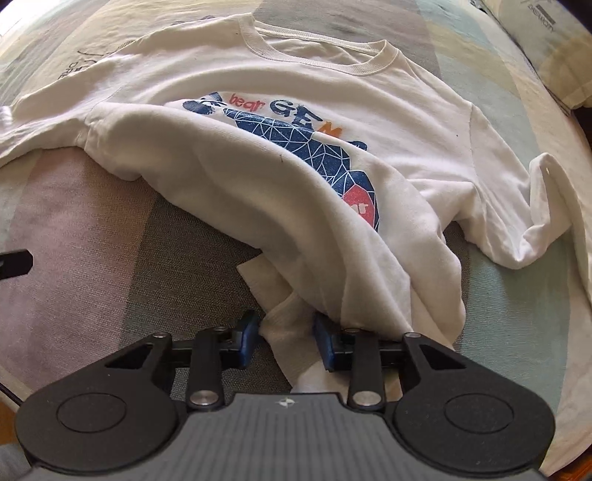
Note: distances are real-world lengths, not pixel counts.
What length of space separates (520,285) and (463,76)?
288mm

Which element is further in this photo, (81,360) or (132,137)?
(81,360)

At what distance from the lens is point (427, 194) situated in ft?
0.595

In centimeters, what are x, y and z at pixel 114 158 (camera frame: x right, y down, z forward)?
(-12.2, -6.8, 15.9)

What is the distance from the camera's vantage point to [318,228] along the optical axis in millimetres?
117

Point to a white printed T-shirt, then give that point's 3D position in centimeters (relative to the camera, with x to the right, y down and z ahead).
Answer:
(281, 93), at (-0.6, -15.0, 22.6)

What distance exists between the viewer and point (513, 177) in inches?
8.83

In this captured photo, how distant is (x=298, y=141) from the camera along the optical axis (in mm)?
163

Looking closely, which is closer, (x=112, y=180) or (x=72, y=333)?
(x=72, y=333)

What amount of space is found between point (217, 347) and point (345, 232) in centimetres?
6.6

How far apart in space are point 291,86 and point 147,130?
15.0cm

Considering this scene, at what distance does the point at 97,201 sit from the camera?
0.659 feet

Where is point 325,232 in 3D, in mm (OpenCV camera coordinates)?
(16, -9, 116)

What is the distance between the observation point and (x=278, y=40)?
9.91 inches

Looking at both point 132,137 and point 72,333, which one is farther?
point 72,333

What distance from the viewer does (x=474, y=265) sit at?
0.663 ft

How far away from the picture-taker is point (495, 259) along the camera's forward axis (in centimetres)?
20.2

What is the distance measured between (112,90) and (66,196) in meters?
0.131
